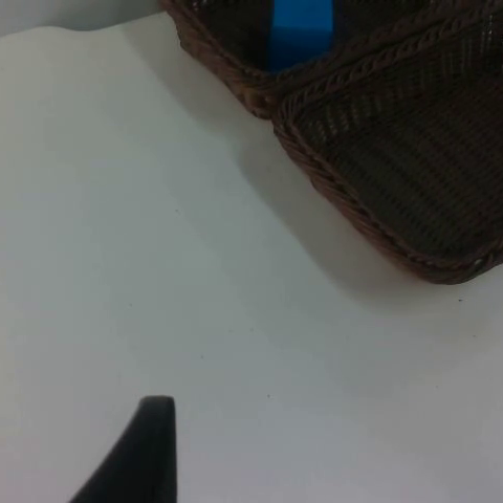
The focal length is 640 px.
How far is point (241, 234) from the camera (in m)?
0.499
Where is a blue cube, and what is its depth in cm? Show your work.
Pixel: (301, 34)
Edges: (270, 36), (332, 36)
Span in pixels = 332 - 270 = 62 px
Real span ≈ 5.0 cm
Distance = focal length * real span / span in pixels = 640 * 5.0 / 62 = 51.6 cm
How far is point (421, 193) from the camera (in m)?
0.500
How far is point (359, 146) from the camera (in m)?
0.526
